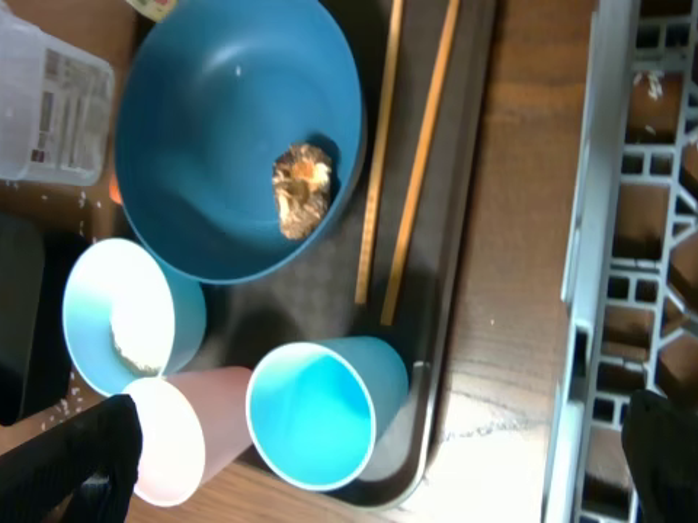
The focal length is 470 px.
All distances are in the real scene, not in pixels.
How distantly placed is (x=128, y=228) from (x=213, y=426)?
219 millimetres

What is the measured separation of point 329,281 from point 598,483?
0.21 metres

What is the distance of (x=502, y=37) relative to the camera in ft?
0.93

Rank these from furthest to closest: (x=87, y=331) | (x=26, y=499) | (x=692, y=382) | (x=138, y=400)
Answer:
(x=87, y=331) → (x=138, y=400) → (x=692, y=382) → (x=26, y=499)

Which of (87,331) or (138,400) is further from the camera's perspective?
(87,331)

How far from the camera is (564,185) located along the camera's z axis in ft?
0.88

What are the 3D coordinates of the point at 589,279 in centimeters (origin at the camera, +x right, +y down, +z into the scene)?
(9.3, 0.7, 17.4)

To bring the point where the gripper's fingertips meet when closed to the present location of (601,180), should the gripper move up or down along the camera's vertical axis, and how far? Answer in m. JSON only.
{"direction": "up", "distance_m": 0.065}

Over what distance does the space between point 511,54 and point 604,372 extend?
196 millimetres

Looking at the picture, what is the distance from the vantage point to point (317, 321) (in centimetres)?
33.9

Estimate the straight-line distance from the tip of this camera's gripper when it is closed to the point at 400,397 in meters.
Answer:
0.20

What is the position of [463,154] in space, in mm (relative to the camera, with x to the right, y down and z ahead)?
(72, -67, 290)

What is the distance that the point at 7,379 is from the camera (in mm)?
503

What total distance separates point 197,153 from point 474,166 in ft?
0.72

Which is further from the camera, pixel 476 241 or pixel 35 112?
pixel 35 112

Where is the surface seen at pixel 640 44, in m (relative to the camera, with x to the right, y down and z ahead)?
(0.155, -0.116, 0.238)

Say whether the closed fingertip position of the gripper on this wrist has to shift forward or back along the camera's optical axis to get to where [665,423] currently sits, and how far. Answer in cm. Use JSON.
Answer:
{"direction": "back", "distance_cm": 1.9}

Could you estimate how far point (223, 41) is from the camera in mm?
353

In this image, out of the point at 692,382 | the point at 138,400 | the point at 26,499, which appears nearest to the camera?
the point at 26,499

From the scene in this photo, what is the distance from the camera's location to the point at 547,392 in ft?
0.90

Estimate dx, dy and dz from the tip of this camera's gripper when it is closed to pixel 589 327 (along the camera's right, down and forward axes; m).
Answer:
(0.086, -0.009, 0.081)

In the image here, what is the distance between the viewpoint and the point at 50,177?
40.7 cm

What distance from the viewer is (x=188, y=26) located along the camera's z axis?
0.34m

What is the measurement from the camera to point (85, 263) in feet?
1.25

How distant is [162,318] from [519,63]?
12.69 inches

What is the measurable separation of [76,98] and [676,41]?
43.0 cm
